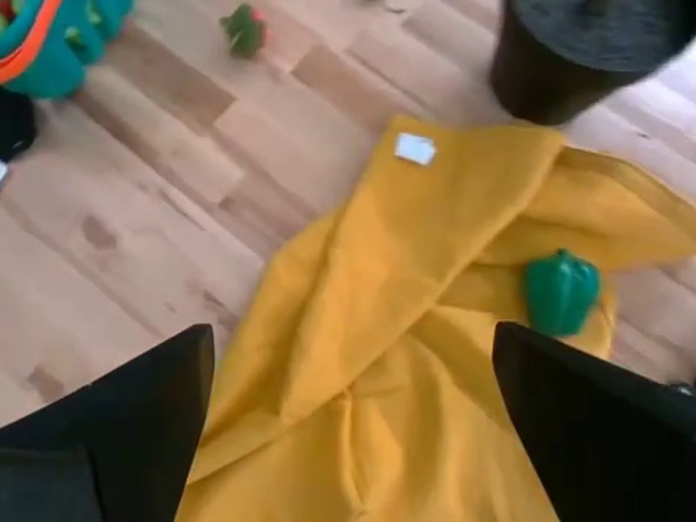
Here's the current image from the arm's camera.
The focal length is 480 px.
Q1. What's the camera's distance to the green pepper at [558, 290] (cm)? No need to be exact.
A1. 32

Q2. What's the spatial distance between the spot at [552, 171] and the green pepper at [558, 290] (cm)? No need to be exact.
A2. 9

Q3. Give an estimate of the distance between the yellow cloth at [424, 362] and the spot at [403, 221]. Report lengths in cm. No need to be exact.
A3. 10

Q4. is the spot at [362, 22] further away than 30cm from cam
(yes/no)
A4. yes

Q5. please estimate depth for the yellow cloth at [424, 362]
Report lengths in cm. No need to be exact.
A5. 34

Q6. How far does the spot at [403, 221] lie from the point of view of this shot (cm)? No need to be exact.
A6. 35

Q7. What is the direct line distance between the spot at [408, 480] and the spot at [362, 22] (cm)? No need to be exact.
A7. 36

